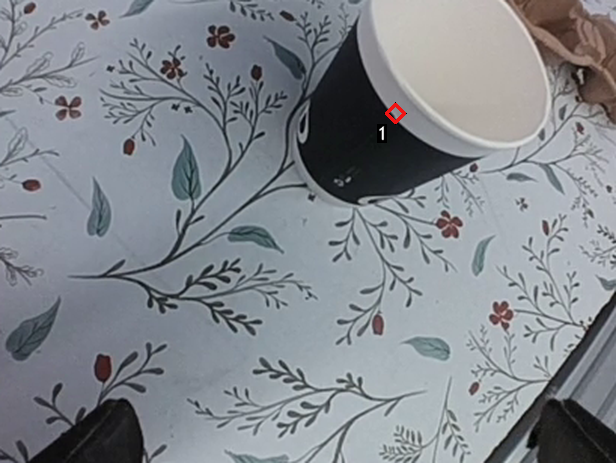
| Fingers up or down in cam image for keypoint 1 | Up |
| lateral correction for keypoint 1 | Right |
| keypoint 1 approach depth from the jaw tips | 0.106 m |
